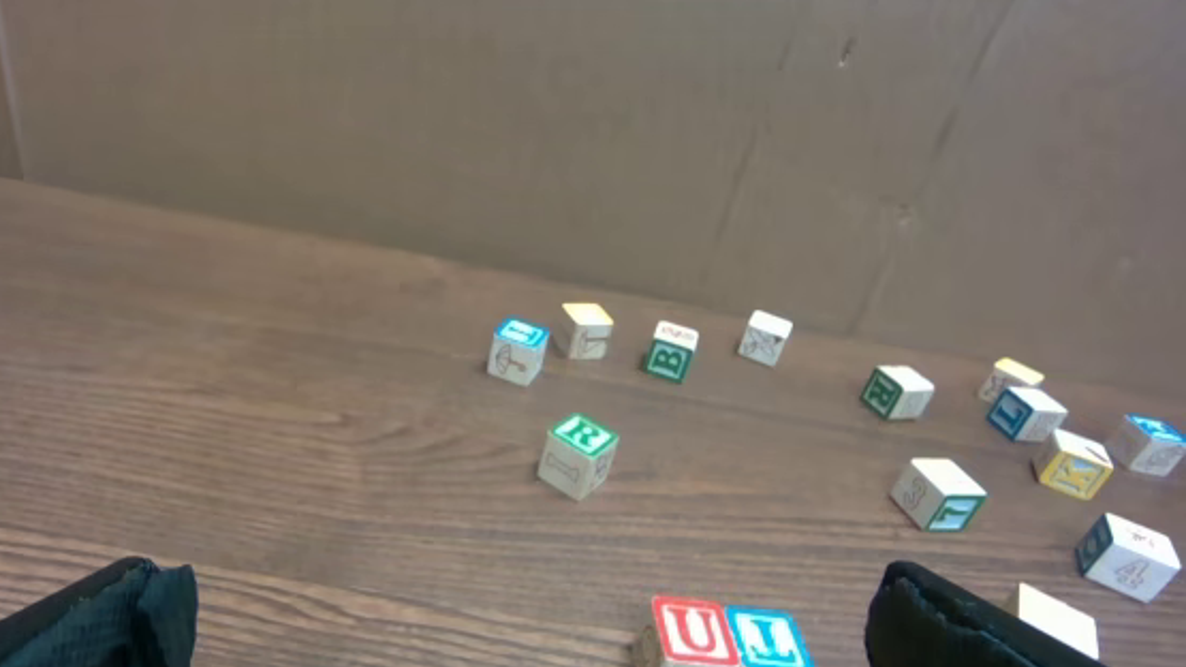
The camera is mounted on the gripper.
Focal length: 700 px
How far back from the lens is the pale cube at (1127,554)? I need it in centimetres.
37.1 cm
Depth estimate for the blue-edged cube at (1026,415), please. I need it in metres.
0.496 m
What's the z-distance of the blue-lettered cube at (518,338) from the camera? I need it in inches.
17.7 in
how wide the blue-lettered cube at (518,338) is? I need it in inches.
1.4 in
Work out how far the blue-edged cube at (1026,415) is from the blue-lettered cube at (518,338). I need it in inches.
14.8 in
